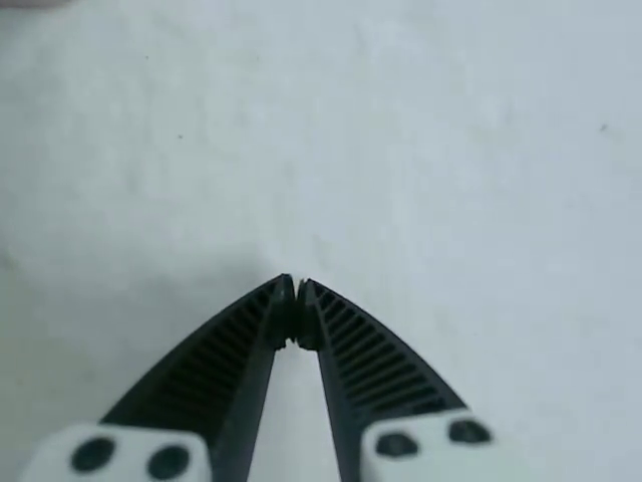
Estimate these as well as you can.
I need to know: is pixel (83, 287) over 10 cm from the camera?
=> yes
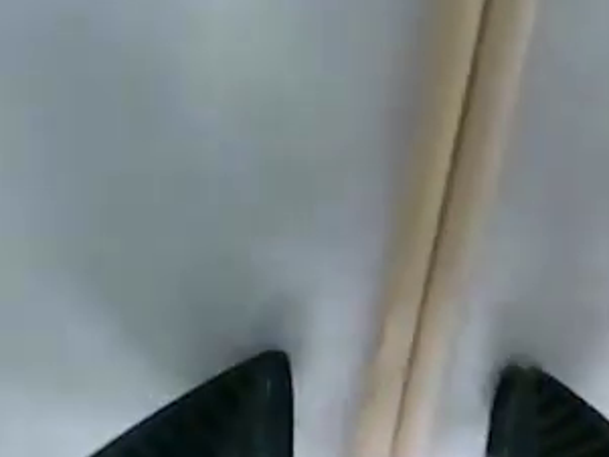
I need to know: is pixel (383, 429) over 7 cm from the camera?
=> yes
